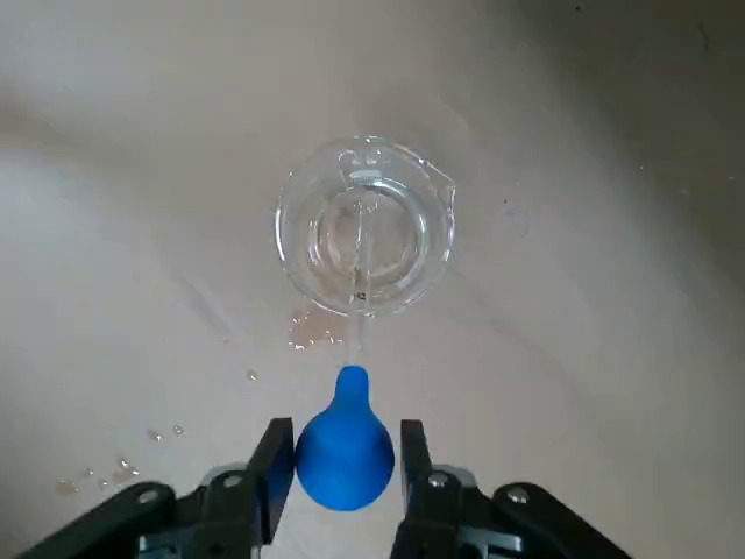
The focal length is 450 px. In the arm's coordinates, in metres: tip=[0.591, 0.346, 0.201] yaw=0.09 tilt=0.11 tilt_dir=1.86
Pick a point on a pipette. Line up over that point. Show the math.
Pipette: at (346, 437)
Where the gripper would land: (349, 439)
Error right in the picture ≈ -0.001 m
Error up in the picture ≈ 0.002 m
Picture right, in the arm's axes = (cos(yaw), sin(yaw)) = (cos(0.09), sin(0.09)) = (0.996, 0.090)
Picture up, in the arm's axes = (-sin(yaw), cos(yaw)) = (-0.090, 0.996)
Move = error right · picture right + error up · picture up = -0.001 · (0.996, 0.090) + 0.002 · (-0.090, 0.996) = (-0.001, 0.002) m
Target = tip + move = (0.591, 0.346) + (-0.001, 0.002) = (0.590, 0.348) m
Distance to move = √((-0.001)² + 0.002²) = 0.002 m
Lined up before the move (within 0.02 m)? 0.002 < 0.02, so yes
